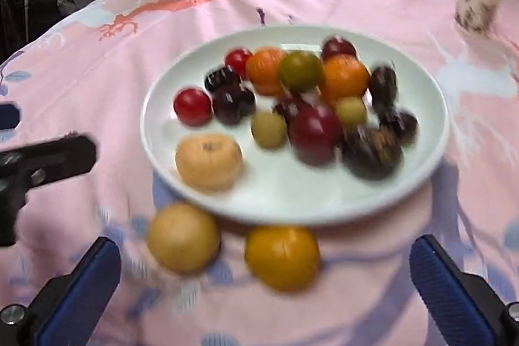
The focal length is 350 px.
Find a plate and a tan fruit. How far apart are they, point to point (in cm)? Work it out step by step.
Plate: at (279, 190), depth ~ 24.6 cm
Tan fruit: at (210, 160), depth ~ 23.1 cm
Difference across the image ~ 5.2 cm
Depth difference = 24.6 - 23.1 = 1.5 cm
Distance = sqrt(difference across the image**2 + depth difference**2) = sqrt(5.2**2 + 1.5**2) = 5.4 cm
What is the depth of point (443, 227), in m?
0.215
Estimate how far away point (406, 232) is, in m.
0.216
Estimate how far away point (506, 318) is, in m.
0.061
